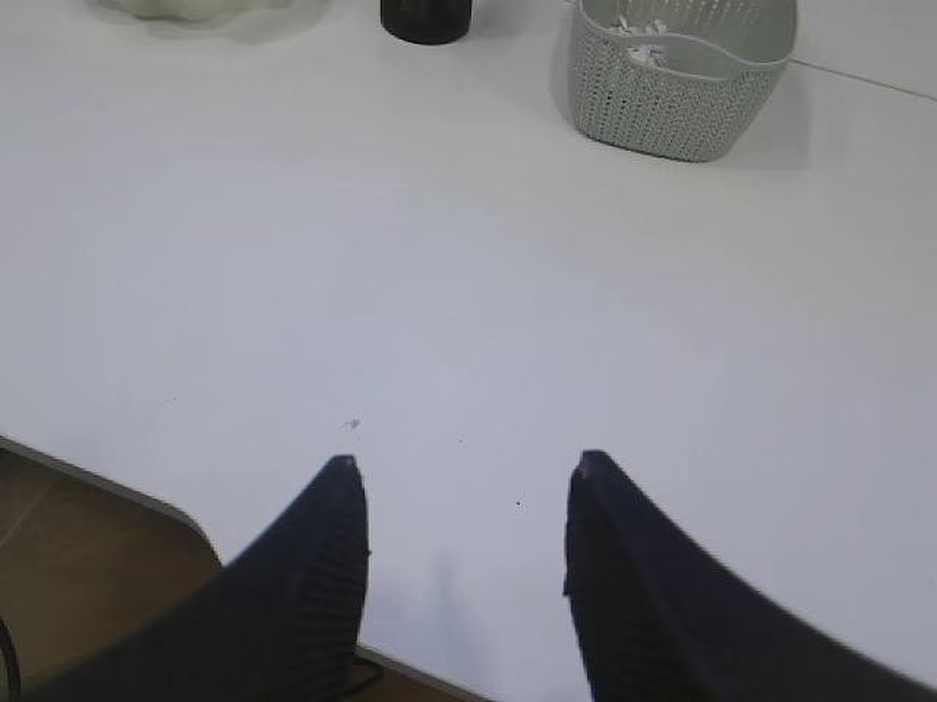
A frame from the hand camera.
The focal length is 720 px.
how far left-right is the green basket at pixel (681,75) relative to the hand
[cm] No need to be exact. right by 15 centimeters
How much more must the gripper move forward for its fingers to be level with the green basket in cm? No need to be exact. 40 centimeters
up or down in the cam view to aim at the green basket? up
